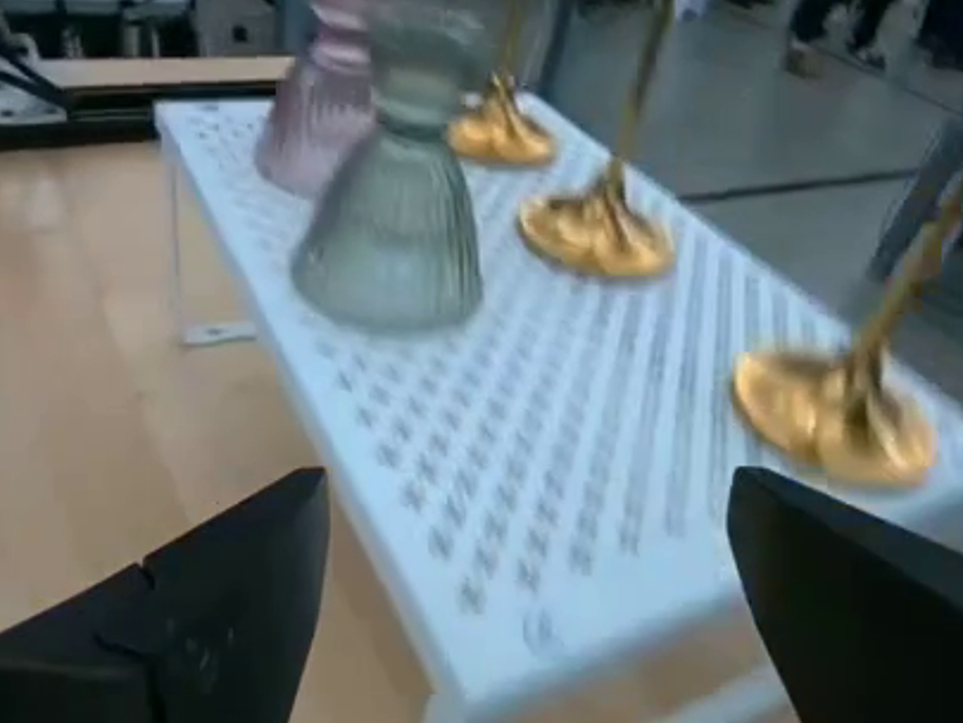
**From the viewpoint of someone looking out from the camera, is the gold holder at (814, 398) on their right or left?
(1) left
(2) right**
(2) right

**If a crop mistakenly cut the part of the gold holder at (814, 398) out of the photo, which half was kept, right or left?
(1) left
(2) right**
(1) left

